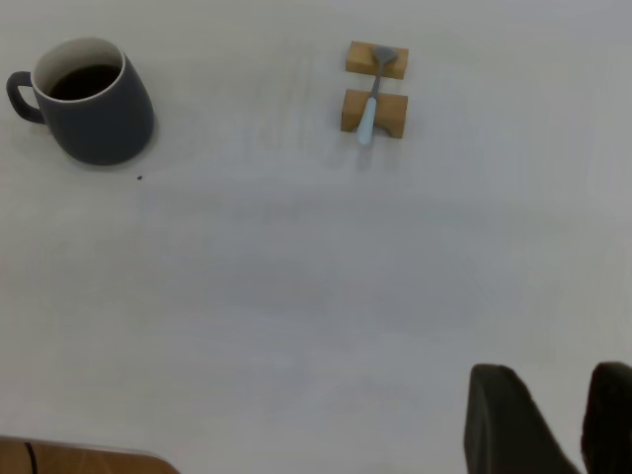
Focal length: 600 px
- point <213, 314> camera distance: 49.5 cm
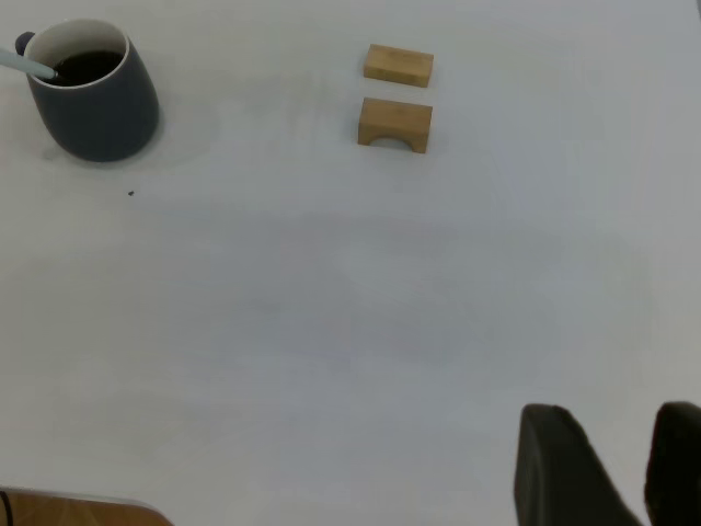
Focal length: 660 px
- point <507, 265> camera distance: 53.1 cm
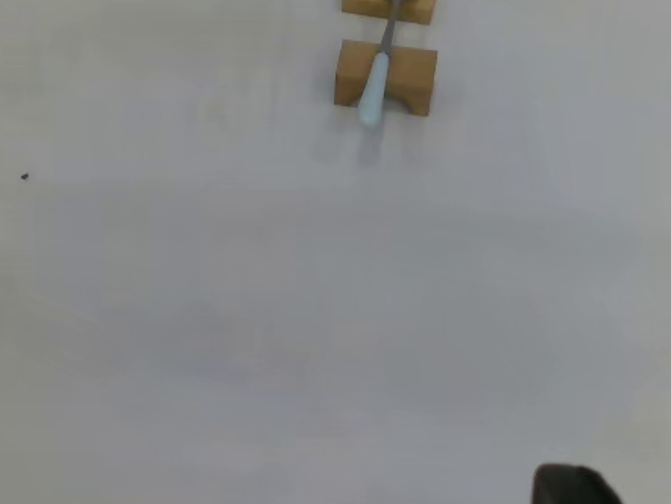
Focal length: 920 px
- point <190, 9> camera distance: 62.3 cm
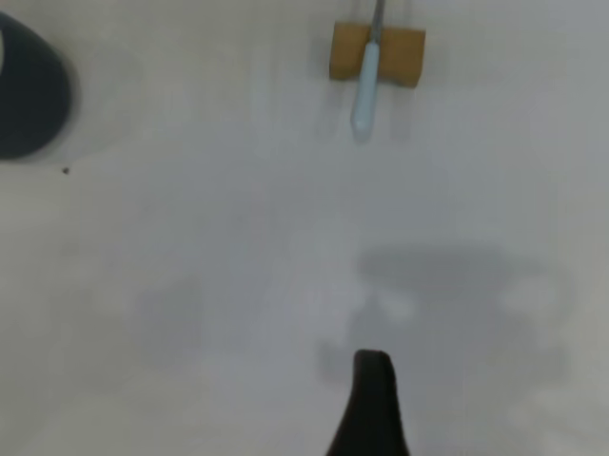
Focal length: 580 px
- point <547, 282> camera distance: 39.5 cm
